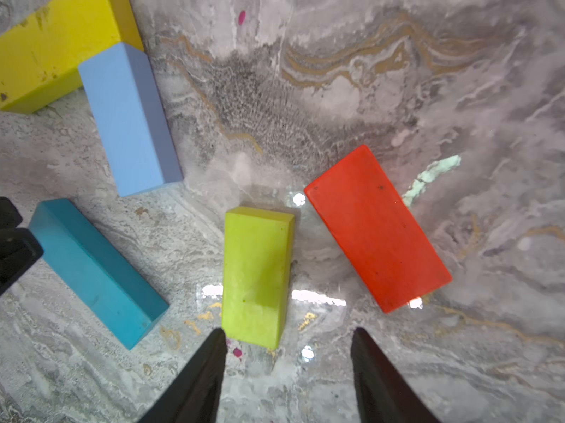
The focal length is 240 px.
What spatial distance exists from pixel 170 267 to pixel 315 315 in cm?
8.6

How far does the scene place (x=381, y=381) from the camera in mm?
69

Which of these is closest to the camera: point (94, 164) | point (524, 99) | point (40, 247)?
point (524, 99)

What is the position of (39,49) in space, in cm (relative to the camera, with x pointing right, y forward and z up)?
(-11.8, 11.5, 7.3)

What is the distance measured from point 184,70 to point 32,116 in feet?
0.348

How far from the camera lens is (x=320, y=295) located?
12.2 centimetres

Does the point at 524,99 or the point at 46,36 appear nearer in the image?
the point at 524,99

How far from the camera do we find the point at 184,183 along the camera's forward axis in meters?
0.127

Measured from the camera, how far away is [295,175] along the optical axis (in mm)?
112

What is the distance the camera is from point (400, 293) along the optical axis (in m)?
0.096

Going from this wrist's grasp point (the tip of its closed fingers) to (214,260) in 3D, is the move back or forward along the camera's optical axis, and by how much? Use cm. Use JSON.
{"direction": "forward", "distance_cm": 3.6}

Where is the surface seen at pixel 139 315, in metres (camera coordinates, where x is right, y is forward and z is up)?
(-0.079, 0.133, -0.053)

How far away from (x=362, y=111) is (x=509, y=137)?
2.18 inches

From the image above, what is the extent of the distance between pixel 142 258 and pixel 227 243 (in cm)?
6.8

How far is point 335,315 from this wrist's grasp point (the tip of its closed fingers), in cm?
3.6

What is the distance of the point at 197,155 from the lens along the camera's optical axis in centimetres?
12.2

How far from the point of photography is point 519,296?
99 millimetres

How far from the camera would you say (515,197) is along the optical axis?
0.303ft

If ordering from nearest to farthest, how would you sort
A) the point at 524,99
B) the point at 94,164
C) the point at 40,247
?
the point at 524,99 → the point at 40,247 → the point at 94,164

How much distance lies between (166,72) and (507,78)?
14.5 centimetres

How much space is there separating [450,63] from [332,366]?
14.0 cm

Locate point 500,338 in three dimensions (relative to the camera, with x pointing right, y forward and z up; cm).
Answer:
(9.6, 10.4, -5.2)

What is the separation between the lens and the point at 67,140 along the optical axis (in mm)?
140

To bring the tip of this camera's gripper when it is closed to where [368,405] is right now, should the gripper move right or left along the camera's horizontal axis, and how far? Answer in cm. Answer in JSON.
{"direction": "right", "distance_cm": 2.8}

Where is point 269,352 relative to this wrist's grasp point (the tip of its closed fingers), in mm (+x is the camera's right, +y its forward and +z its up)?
(-9, 40, -25)

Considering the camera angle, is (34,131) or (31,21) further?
(34,131)

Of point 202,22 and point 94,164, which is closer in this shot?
point 202,22
